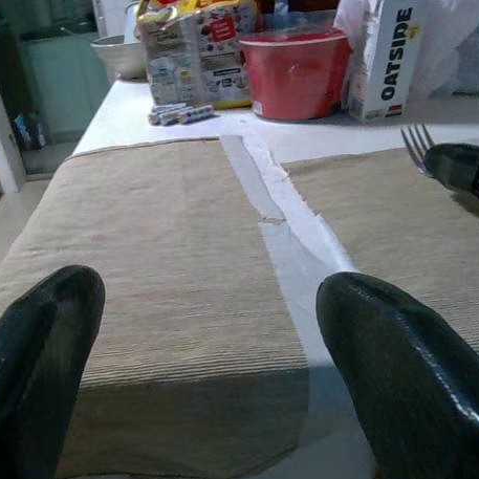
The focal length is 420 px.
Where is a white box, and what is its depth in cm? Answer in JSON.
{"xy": [385, 60], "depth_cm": 40.5}
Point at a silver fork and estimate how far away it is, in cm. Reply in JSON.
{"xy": [419, 140], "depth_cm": 37.6}
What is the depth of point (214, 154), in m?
0.413
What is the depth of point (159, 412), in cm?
19.9
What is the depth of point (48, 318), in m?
0.073
